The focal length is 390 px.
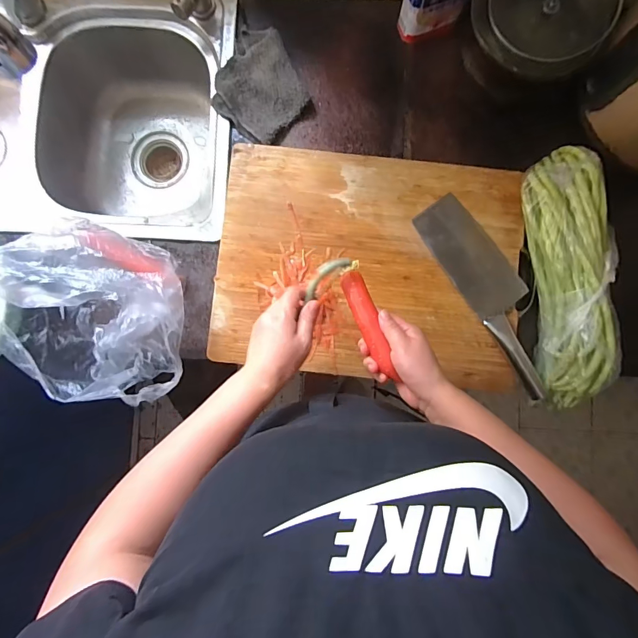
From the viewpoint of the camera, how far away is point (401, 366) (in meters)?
0.423

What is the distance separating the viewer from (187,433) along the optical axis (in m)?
0.387

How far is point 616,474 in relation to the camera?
132.7 cm

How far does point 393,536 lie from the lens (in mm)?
222

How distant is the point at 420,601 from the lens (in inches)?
7.83

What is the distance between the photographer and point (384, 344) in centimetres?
44.0

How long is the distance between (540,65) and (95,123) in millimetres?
762

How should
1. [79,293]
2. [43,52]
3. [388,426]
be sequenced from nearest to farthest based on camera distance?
[388,426] < [79,293] < [43,52]

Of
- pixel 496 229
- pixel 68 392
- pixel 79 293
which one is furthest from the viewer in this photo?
pixel 496 229

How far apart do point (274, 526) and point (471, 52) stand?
0.642 m

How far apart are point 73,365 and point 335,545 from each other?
19.74 inches

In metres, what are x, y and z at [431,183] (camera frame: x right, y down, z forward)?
(0.167, -0.200, 0.581)

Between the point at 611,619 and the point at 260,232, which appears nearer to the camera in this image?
the point at 611,619

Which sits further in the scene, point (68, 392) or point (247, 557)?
point (68, 392)

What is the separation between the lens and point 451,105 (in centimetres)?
62.5

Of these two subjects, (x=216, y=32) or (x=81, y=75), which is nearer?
(x=216, y=32)

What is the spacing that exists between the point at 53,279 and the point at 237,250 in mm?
234

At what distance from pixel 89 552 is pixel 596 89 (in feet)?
2.572

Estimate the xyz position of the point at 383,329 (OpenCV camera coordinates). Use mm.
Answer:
(74, 11, 446)

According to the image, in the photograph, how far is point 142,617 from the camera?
0.198m

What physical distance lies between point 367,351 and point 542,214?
321 mm

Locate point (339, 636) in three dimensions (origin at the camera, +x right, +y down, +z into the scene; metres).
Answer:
(0.010, 0.151, 0.186)

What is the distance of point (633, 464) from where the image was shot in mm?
1332
